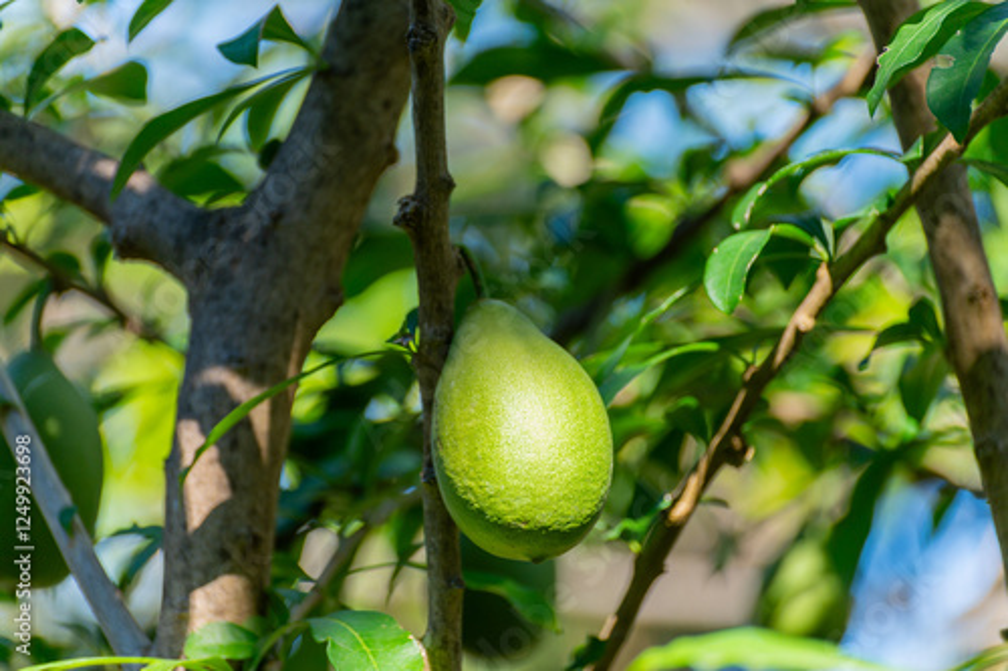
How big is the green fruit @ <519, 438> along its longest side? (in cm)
approx. 10.8cm

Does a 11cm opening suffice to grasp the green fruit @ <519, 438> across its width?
yes

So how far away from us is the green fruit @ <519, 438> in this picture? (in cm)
approx. 69.5cm

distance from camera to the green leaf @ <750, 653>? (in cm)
approx. 60.1cm

